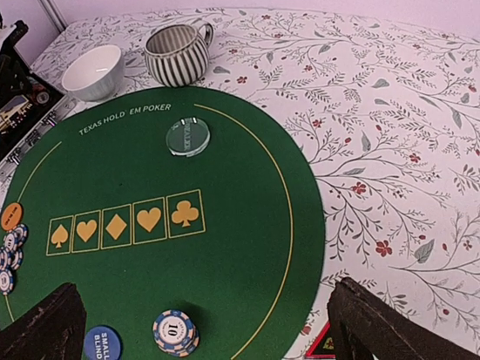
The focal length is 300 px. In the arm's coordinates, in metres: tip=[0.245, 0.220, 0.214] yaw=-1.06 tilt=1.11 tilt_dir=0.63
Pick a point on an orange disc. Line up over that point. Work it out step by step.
Orange disc: at (12, 215)
Where the gripper would land: (257, 327)
Error right in the picture ~ -0.362 m
Error up in the picture ~ 0.150 m
Picture right, in the arm's axes = (cos(yaw), sin(yaw)) = (cos(-1.06), sin(-1.06)) = (0.489, -0.872)
Picture up, in the arm's axes = (-sin(yaw), cos(yaw)) = (0.872, 0.489)
Move = error right * picture right + error up * picture up = -0.362 * (0.489, -0.872) + 0.150 * (0.872, 0.489) = (-0.046, 0.389) m
Goal = tip + move = (0.245, 0.220) + (-0.046, 0.389) = (0.199, 0.609) m
Distance to move = sqrt((-0.046)**2 + 0.389**2) = 0.392 m
Lined up before moving (within 0.02 m)? 0.392 >= 0.02, so no
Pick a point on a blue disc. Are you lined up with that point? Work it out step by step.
Blue disc: at (103, 344)
Where the gripper would land: (257, 327)
Error right in the picture ~ -0.164 m
Error up in the picture ~ -0.021 m
Picture right, in the arm's axes = (cos(yaw), sin(yaw)) = (cos(-1.06), sin(-1.06)) = (0.489, -0.872)
Picture up, in the arm's axes = (-sin(yaw), cos(yaw)) = (0.872, 0.489)
Move = error right * picture right + error up * picture up = -0.164 * (0.489, -0.872) + (-0.021) * (0.872, 0.489) = (-0.099, 0.133) m
Goal = tip + move = (0.245, 0.220) + (-0.099, 0.133) = (0.146, 0.353) m
Distance to move = sqrt((-0.099)**2 + 0.133**2) = 0.166 m
Lined up (within 0.02 m)? 0.166 >= 0.02, so no
